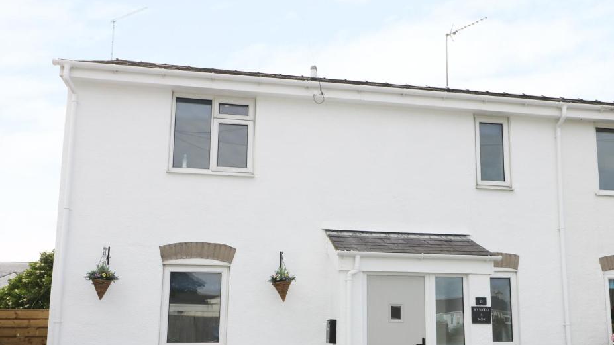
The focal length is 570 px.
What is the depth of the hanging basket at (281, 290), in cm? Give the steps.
Edge pixels: (282, 279), (282, 301)
Actual size ≈ 30.9 cm
Size in the image = 301 - 279 = 22 px
Distance = focal length × actual size / size in the image = 570 × 30.9 / 22 = 800.6 cm
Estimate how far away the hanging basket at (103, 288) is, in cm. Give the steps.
Edge pixels: (99, 278), (99, 300)
Actual size ≈ 28.0 cm
Size in the image = 300 - 278 = 22 px
Distance = focal length × actual size / size in the image = 570 × 28.0 / 22 = 725.5 cm
